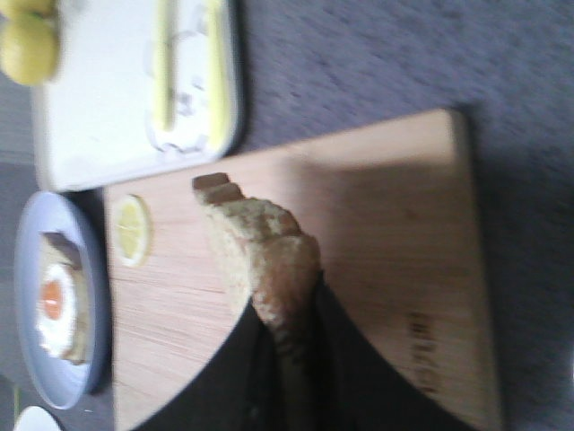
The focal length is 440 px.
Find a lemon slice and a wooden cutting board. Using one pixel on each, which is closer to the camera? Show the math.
Lemon slice: at (132, 224), depth ≈ 36.8 cm
Wooden cutting board: at (381, 190), depth ≈ 20.8 cm
Comparison: 20.8 < 36.8
Answer: wooden cutting board
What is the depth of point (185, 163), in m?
0.337
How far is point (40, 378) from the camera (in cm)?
50.8
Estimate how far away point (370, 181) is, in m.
0.212
